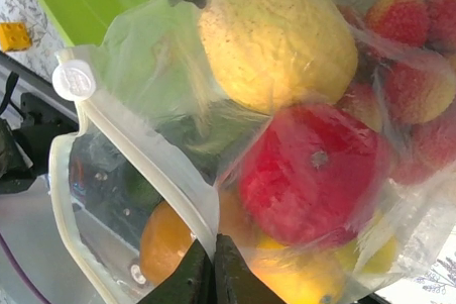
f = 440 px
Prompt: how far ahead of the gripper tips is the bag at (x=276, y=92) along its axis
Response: 2.9 inches

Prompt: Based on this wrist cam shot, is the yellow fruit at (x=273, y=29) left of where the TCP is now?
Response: no

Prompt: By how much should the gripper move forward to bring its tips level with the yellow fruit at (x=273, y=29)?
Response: 3.7 inches

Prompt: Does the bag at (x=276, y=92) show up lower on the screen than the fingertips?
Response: no

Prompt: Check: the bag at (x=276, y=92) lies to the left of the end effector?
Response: no

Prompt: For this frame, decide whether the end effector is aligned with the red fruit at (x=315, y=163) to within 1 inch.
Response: no

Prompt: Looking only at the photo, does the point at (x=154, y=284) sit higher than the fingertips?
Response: no

